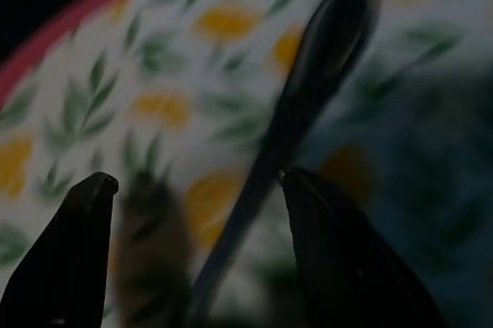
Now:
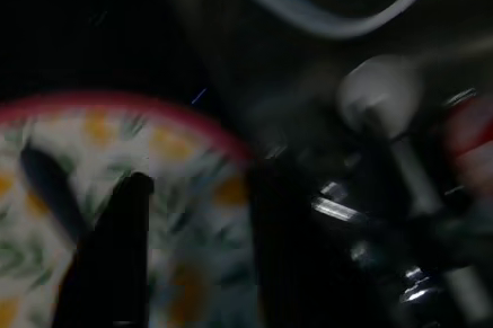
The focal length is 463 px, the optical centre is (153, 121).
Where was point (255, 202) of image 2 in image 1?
on the gripper
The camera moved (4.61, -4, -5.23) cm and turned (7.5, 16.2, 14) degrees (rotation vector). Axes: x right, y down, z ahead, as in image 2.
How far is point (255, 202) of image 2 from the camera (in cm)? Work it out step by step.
Match in image 1: it moves with the camera, so can't triangulate
Estimated depth ≈ 9.6 cm
